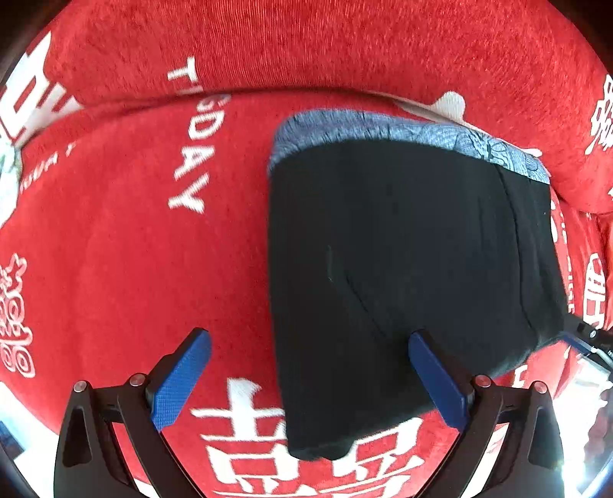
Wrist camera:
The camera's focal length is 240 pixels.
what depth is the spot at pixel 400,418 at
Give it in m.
about 0.092 m
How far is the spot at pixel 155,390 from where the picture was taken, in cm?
about 6.0 cm
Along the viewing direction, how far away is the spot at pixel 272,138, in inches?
about 7.3 in
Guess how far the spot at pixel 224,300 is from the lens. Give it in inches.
about 6.3 in
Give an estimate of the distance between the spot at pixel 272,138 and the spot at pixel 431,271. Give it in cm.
about 16.4 cm
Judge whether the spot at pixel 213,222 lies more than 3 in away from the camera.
yes
